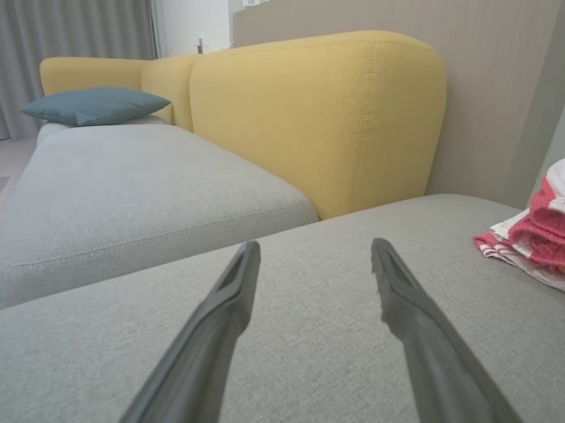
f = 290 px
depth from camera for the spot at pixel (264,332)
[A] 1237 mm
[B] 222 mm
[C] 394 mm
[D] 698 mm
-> B
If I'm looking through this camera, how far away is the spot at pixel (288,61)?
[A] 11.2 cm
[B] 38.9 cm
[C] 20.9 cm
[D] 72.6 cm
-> D
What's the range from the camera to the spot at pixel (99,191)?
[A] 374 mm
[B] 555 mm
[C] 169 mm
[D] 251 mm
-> B
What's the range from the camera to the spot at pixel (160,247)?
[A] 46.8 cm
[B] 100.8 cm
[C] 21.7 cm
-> A
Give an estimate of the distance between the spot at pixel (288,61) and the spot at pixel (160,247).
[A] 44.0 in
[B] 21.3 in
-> B
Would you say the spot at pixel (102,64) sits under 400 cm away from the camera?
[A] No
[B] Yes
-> B
